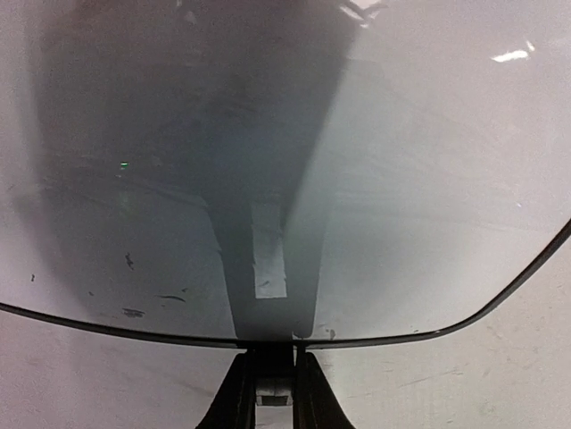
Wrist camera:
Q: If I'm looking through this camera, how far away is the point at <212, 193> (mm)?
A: 67
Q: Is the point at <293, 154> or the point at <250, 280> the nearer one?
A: point at <293, 154>
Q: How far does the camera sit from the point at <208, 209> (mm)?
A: 70
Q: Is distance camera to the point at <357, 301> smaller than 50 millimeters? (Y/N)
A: N.
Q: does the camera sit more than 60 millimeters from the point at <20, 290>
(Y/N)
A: Y.
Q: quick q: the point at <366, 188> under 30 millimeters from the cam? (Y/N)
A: N.
